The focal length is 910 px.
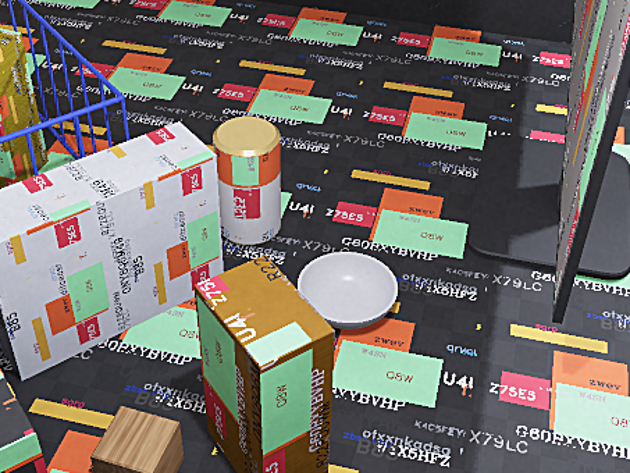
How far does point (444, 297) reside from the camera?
89.6 centimetres

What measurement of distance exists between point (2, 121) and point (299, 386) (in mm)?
493

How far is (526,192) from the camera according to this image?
100.6 cm

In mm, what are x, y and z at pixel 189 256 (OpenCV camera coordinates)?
(-117, 19, 852)

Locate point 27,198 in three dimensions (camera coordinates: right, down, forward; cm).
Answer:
(-23.7, -3.2, 74.9)

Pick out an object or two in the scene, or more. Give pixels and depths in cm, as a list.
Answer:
- bowl (348, 288): 89.7 cm
- can (248, 180): 88.5 cm
- cube (138, 457): 69.1 cm

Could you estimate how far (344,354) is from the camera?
839 millimetres

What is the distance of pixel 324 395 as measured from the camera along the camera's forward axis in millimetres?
668

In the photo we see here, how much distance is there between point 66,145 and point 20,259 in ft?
1.180

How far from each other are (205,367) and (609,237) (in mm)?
475

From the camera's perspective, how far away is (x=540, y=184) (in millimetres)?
1018

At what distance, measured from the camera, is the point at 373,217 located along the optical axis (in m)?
0.985

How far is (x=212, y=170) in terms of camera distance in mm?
807

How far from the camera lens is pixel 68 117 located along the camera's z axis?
2.702ft

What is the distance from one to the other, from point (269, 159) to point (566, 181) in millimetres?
280
